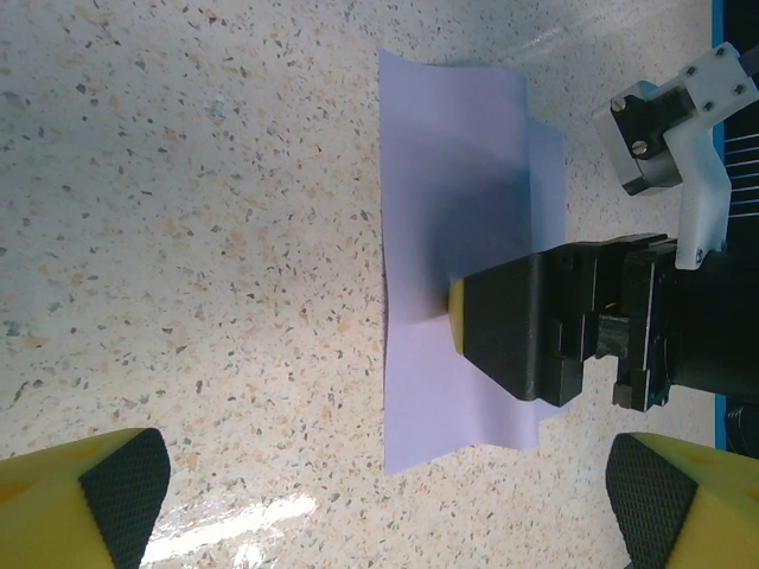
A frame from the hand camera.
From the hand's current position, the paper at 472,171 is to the right.
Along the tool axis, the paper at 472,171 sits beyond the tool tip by 19.0 centimeters.
